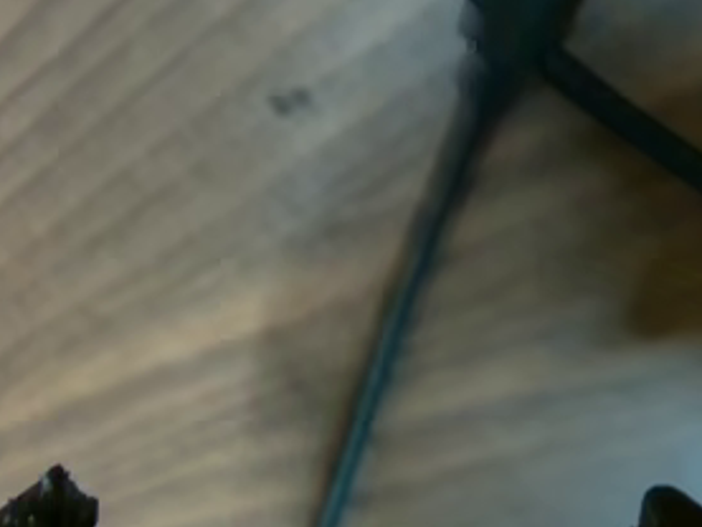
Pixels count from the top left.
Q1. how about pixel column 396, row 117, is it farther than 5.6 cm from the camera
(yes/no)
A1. yes

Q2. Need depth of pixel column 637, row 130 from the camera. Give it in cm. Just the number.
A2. 11.0

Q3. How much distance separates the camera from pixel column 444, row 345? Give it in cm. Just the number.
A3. 13.2

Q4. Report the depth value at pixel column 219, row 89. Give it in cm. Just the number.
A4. 13.4

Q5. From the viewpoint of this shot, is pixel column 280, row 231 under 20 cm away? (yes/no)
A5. yes

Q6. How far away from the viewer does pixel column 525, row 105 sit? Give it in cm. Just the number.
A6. 11.7

